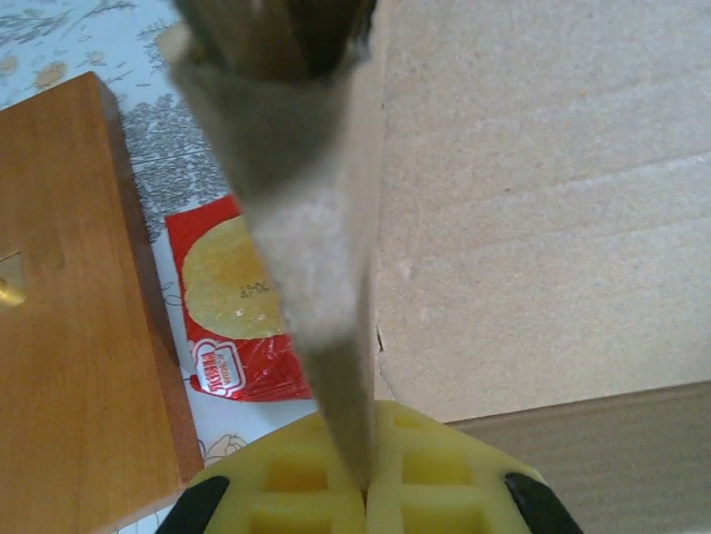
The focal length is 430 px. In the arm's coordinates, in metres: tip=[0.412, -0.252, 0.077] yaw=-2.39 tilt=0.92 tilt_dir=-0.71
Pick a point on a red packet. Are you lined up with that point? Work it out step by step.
Red packet: at (238, 342)
Where the gripper would land, going straight down: (367, 426)
Error right in the image ≈ -0.047 m
Error up in the image ≈ 0.032 m
Image right, in the arm's axes = (cos(yaw), sin(yaw)) = (cos(-2.39), sin(-2.39)) = (-0.731, -0.683)
Image up, in the arm's axes = (-sin(yaw), cos(yaw)) = (0.683, -0.731)
Move = error right · image right + error up · image up = -0.047 · (-0.731, -0.683) + 0.032 · (0.683, -0.731) = (0.056, 0.009) m
Goal = tip + move = (0.412, -0.252) + (0.056, 0.009) = (0.468, -0.243) m
Distance to move = √(0.056² + 0.009²) = 0.057 m
Lined up (within 0.02 m)? 0.057 ≥ 0.02, so no
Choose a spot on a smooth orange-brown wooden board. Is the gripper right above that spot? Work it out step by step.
Smooth orange-brown wooden board: at (100, 450)
Where the gripper would land, going straight down: (367, 426)
Error right in the image ≈ -0.094 m
Error up in the image ≈ -0.001 m
Image right, in the arm's axes = (cos(yaw), sin(yaw)) = (cos(-2.39), sin(-2.39)) = (-0.731, -0.683)
Image up, in the arm's axes = (-sin(yaw), cos(yaw)) = (0.683, -0.731)
Move = error right · image right + error up · image up = -0.094 · (-0.731, -0.683) + (-0.001) · (0.683, -0.731) = (0.068, 0.065) m
Goal = tip + move = (0.412, -0.252) + (0.068, 0.065) = (0.480, -0.187) m
Distance to move = √(0.068² + 0.065²) = 0.094 m
Lined up (within 0.02 m)? 0.094 ≥ 0.02, so no
